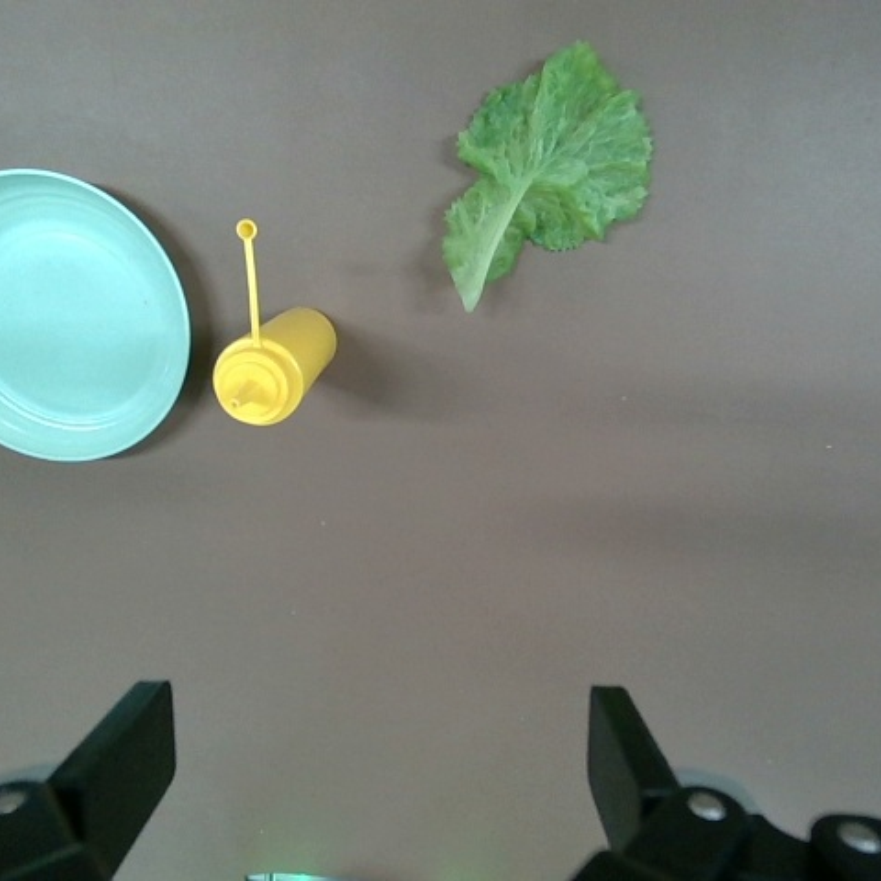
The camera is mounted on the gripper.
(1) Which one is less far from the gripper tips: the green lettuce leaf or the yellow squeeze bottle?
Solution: The yellow squeeze bottle.
